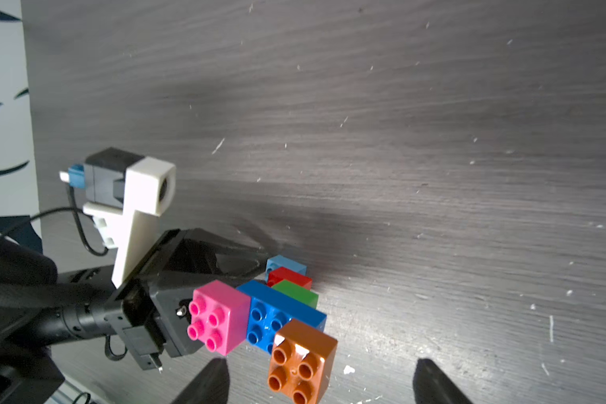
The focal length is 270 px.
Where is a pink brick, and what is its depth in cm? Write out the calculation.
Position in the image: (220, 307)
Edge pixels: (190, 313), (247, 321)
Apparent span = √((247 − 190)² + (321 − 313)²) = 58 px
True span ≈ 3.6 cm
Depth = focal length × true span ÷ apparent span = 270 × 3.6 ÷ 58 = 16.8 cm
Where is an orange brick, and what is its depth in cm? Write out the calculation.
Position in the image: (302, 358)
Edge pixels: (271, 357), (330, 371)
Apparent span = √((330 − 271)² + (371 − 357)²) = 61 px
True span ≈ 3.3 cm
Depth = focal length × true span ÷ apparent span = 270 × 3.3 ÷ 61 = 14.6 cm
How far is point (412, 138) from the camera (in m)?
0.200
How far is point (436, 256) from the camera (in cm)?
19.9
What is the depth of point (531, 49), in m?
0.165
